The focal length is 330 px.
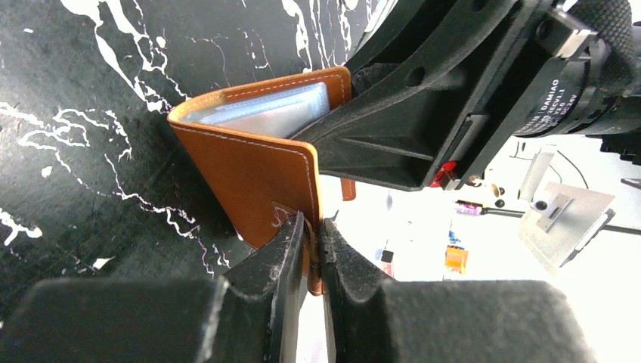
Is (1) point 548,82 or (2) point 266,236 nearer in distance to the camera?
(1) point 548,82

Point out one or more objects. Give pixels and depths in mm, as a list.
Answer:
- card holder (253, 170): 140 mm

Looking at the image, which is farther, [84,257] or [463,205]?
[463,205]

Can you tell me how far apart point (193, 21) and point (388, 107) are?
0.105m

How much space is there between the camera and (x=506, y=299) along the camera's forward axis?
0.107 feet

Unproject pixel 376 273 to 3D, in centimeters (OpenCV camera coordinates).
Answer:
(1.6, 2.3, 8.4)

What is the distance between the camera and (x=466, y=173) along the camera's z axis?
165 millimetres

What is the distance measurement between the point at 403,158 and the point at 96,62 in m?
0.142

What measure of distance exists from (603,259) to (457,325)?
3169mm

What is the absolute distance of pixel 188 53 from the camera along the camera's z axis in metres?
0.160

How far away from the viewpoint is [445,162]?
16.5 centimetres

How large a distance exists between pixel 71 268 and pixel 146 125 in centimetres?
6.4

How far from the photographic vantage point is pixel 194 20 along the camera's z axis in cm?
16.1

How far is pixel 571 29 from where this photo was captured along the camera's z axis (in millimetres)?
105

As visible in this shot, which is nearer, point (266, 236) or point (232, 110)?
point (232, 110)

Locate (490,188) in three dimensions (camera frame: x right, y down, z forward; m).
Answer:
(1.524, 0.034, 2.821)

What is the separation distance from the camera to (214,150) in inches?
5.56

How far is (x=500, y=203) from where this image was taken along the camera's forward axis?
9.191 feet
